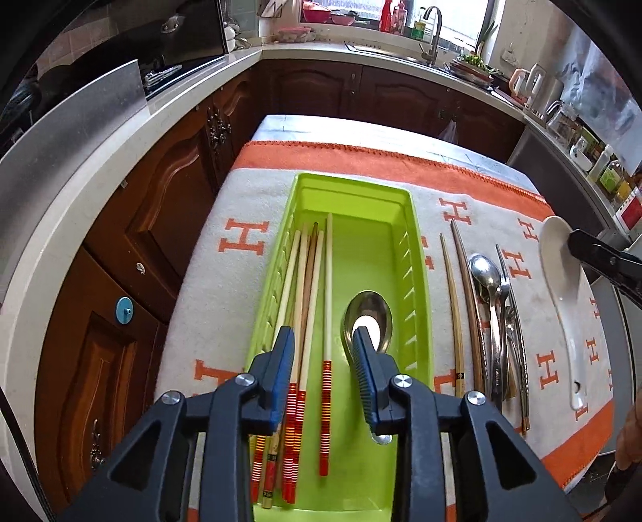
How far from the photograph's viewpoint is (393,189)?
234 mm

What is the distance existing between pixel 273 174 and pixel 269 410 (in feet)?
0.947

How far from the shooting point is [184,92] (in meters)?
0.267

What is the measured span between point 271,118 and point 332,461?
523 millimetres

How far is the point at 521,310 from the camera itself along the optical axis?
0.222 metres

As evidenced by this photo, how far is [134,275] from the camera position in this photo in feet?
0.891

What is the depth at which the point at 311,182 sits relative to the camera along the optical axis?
23.8 cm

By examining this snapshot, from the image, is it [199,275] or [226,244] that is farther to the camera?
[226,244]

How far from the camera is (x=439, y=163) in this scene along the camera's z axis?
356 millimetres

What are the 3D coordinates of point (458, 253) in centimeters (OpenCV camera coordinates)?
(16.1, -2.3, 25.3)

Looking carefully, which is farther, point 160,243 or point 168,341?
point 160,243

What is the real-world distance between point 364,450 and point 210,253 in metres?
0.219

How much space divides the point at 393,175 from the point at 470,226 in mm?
129

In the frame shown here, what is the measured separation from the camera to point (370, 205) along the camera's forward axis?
0.250 m

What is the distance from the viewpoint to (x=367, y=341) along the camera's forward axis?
4.17 inches

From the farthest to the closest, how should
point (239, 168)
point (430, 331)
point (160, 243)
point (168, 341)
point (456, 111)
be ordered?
point (456, 111) > point (160, 243) > point (239, 168) > point (168, 341) > point (430, 331)

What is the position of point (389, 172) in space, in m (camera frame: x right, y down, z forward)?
(0.100, -0.143, 0.323)
